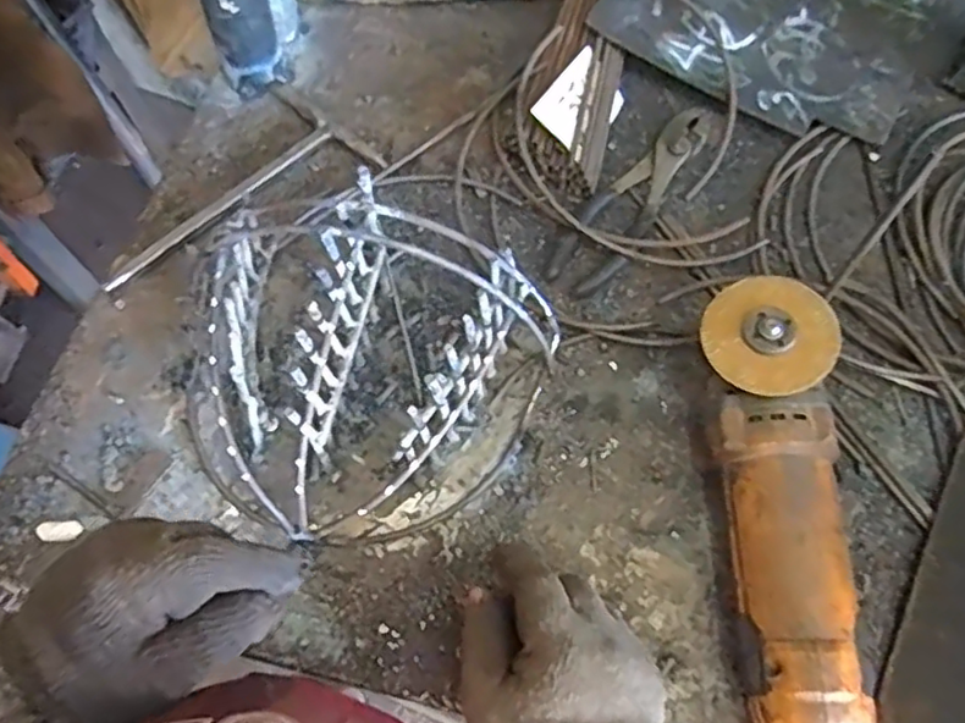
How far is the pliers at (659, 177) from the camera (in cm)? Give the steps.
Edges: (701, 108), (572, 294)
Real size across the line of sight ≈ 17.6 cm
Size in the image = √((701 - 572)² + (294 - 108)²) = 226 px
Focal length ≈ 740 px
Depth = focal length × real size / size in the image = 740 × 17.6 / 226 = 57.6 cm
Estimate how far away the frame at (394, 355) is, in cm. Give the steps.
Edges: (365, 167), (365, 541)
Real size across the line of sight ≈ 23.5 cm
Size in the image = 541 - 167 = 374 px
Depth = focal length × real size / size in the image = 740 × 23.5 / 374 = 46.5 cm
